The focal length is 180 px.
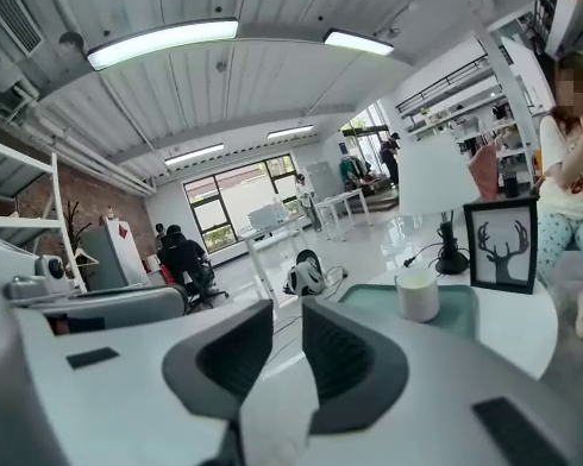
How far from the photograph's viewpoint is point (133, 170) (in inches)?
115.49

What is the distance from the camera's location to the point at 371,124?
4.46 m

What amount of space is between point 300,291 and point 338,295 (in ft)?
1.32

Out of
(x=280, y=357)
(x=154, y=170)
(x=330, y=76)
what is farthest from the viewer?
(x=154, y=170)

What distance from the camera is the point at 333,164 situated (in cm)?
508.6

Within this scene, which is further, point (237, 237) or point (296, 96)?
point (237, 237)

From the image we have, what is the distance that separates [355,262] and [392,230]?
1.04 metres

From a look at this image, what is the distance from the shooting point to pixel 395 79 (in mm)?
2622

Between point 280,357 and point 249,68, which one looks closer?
point 280,357

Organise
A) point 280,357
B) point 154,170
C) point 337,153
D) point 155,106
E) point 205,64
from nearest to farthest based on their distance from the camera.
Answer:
point 280,357, point 205,64, point 155,106, point 154,170, point 337,153

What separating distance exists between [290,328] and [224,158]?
430.5 centimetres

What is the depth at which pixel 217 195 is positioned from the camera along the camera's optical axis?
432.2cm

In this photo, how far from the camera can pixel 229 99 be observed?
7.388 ft

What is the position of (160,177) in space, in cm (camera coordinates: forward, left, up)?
(383.5, 343.4, 136.8)

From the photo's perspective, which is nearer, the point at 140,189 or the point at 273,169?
the point at 140,189

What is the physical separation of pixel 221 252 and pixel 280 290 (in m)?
2.79

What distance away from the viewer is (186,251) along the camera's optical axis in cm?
206.0

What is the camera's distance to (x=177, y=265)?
2.03 m

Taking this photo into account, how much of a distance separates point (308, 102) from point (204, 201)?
136.45 inches

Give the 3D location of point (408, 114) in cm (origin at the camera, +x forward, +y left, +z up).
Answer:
(272.7, -237.9, 228.2)

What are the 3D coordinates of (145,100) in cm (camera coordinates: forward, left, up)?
(149.4, 187.7, 164.8)

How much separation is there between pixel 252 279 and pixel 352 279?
5.766 ft

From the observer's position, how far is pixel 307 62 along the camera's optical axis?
1.94m
